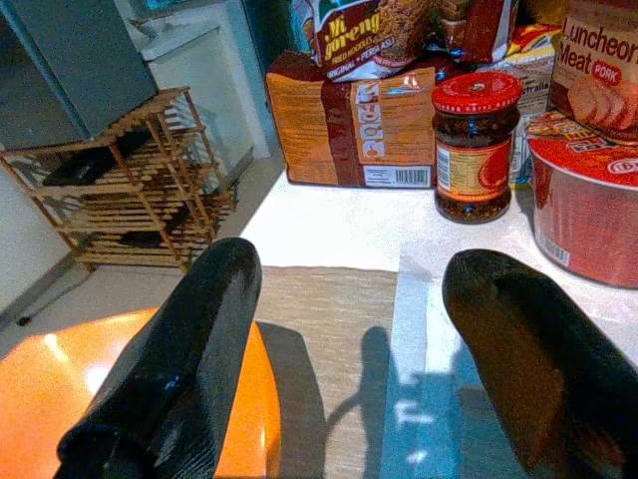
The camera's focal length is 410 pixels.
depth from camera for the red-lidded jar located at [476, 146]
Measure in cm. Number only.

28.3

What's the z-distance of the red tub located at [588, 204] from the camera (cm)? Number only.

22.5

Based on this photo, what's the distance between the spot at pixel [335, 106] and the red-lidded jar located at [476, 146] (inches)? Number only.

5.0

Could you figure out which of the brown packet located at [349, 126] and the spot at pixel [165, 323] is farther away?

brown packet located at [349, 126]

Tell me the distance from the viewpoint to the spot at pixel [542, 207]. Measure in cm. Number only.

26.4

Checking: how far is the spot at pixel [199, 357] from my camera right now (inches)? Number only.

2.4

